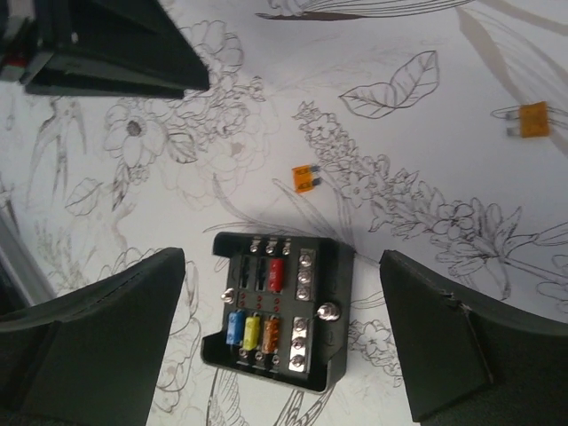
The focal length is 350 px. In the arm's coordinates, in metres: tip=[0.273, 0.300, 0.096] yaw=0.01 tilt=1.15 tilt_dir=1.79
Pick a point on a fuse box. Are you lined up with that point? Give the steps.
Fuse box: at (287, 295)
Where the gripper would land, going straight down: (325, 268)
Error right in the image ~ -0.024 m
Error up in the image ~ -0.016 m
Image right, in the arm's axes = (cos(yaw), sin(yaw)) = (cos(0.01), sin(0.01)) = (1.000, 0.010)
Image up, in the arm's axes = (-sin(yaw), cos(yaw)) = (-0.010, 1.000)
Move = error right * image right + error up * image up = -0.024 * (1.000, 0.010) + (-0.016) * (-0.010, 1.000) = (-0.024, -0.016) m
New position = tip + move = (0.273, 0.300) + (-0.024, -0.016) = (0.249, 0.284) m
Distance to move = sqrt((-0.024)**2 + (-0.016)**2) = 0.029 m
Lined up (within 0.02 m)? 0.029 >= 0.02, so no
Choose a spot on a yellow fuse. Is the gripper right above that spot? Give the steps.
Yellow fuse: at (253, 321)
Where the gripper would land, going straight down: (325, 268)
Error right in the image ~ -0.043 m
Error up in the image ~ -0.031 m
Image right, in the arm's axes = (cos(yaw), sin(yaw)) = (cos(0.01), sin(0.01)) = (1.000, 0.010)
Image up, in the arm's axes = (-sin(yaw), cos(yaw)) = (-0.010, 1.000)
Move = error right * image right + error up * image up = -0.043 * (1.000, 0.010) + (-0.031) * (-0.010, 1.000) = (-0.043, -0.031) m
New position = tip + move = (0.273, 0.300) + (-0.043, -0.031) = (0.230, 0.269) m
Distance to move = sqrt((-0.043)**2 + (-0.031)**2) = 0.053 m
Lined up (within 0.02 m)? 0.053 >= 0.02, so no
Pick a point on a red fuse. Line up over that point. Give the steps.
Red fuse: at (277, 264)
Where the gripper would land, going straight down: (325, 268)
Error right in the image ~ -0.027 m
Error up in the image ~ 0.003 m
Image right, in the arm's axes = (cos(yaw), sin(yaw)) = (cos(0.01), sin(0.01)) = (1.000, 0.010)
Image up, in the arm's axes = (-sin(yaw), cos(yaw)) = (-0.010, 1.000)
Move = error right * image right + error up * image up = -0.027 * (1.000, 0.010) + 0.003 * (-0.010, 1.000) = (-0.027, 0.003) m
New position = tip + move = (0.273, 0.300) + (-0.027, 0.003) = (0.246, 0.303) m
Distance to move = sqrt((-0.027)**2 + 0.003**2) = 0.027 m
Lined up before moving (within 0.02 m)? 0.027 >= 0.02, so no
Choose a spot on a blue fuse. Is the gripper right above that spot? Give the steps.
Blue fuse: at (235, 321)
Where the gripper would land, going straight down: (325, 268)
Error right in the image ~ -0.056 m
Error up in the image ~ -0.031 m
Image right, in the arm's axes = (cos(yaw), sin(yaw)) = (cos(0.01), sin(0.01)) = (1.000, 0.010)
Image up, in the arm's axes = (-sin(yaw), cos(yaw)) = (-0.010, 1.000)
Move = error right * image right + error up * image up = -0.056 * (1.000, 0.010) + (-0.031) * (-0.010, 1.000) = (-0.056, -0.032) m
New position = tip + move = (0.273, 0.300) + (-0.056, -0.032) = (0.217, 0.268) m
Distance to move = sqrt((-0.056)**2 + (-0.032)**2) = 0.064 m
Lined up (within 0.02 m)? 0.064 >= 0.02, so no
